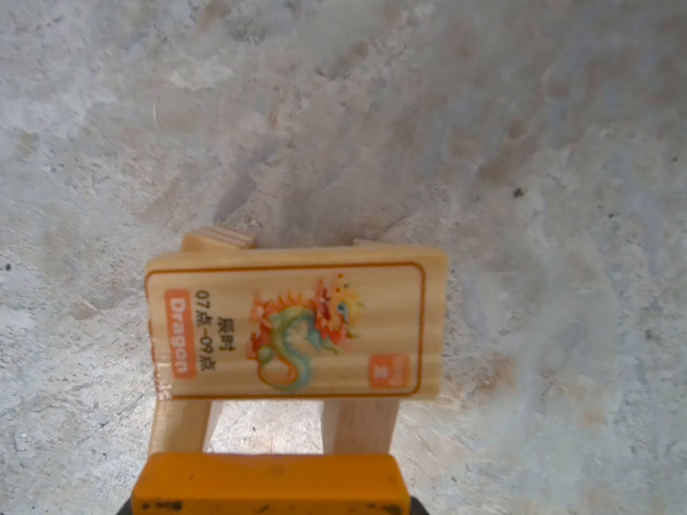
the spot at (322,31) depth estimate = 11.3 cm
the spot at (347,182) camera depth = 11.9 cm
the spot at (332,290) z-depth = 7.8 cm
